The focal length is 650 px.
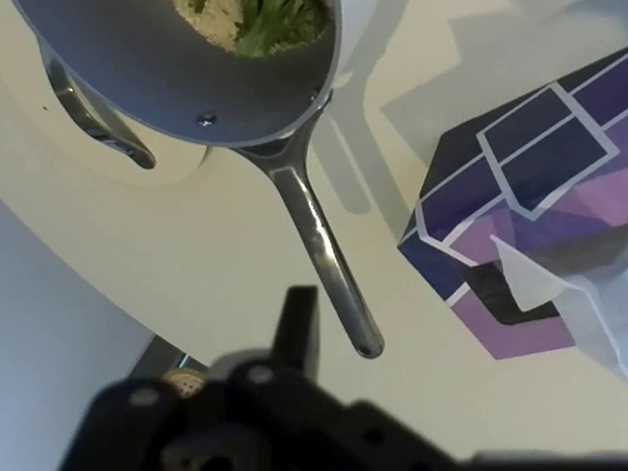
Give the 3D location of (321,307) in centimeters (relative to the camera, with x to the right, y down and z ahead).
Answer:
(0.8, 7.6, 68.6)

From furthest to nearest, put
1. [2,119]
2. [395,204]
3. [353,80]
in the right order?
1. [2,119]
2. [395,204]
3. [353,80]

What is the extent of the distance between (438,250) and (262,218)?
263 millimetres

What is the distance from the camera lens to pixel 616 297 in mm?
313

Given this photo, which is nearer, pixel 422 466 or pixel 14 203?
pixel 422 466

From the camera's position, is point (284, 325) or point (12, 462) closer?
point (284, 325)

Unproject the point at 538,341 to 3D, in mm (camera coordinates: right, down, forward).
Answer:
(146, 69, 414)

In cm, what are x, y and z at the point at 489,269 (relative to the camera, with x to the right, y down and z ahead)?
(10.7, 2.1, 38.8)

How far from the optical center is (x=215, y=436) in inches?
4.43

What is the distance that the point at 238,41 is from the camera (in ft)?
1.43

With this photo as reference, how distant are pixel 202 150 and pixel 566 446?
0.51 m

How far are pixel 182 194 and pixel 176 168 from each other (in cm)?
4.6

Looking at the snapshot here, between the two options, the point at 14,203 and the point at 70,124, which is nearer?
the point at 70,124

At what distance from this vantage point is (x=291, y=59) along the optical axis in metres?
0.43

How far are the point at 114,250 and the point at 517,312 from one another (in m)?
0.50

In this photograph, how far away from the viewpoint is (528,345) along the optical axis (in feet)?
1.38

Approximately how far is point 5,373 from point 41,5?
1.22m

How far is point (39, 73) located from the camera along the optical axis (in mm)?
572

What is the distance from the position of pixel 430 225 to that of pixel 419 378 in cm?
37.1

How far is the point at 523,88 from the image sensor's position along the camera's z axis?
1.405 ft

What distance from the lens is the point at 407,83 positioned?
0.46 metres

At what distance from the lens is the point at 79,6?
1.343 ft

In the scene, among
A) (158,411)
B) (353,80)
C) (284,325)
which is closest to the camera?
(158,411)
